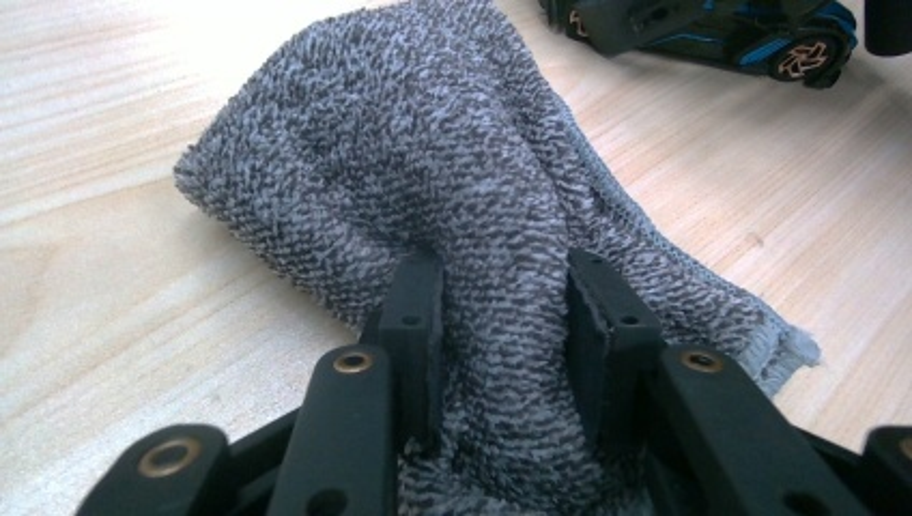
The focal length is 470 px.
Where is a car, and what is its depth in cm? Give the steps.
Position in the image: (786, 39)
Edge pixels: (590, 44), (857, 44)
Size in pixels = 857 - 590 = 267 px
Physical size ~ 10.7 cm
Depth = focal length * physical size / size in pixels = 470 * 10.7 / 267 = 18.8 cm
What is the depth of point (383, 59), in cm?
9.3
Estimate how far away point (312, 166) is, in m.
0.09
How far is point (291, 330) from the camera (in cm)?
11.3
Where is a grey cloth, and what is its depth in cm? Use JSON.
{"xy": [394, 145], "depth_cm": 9.1}
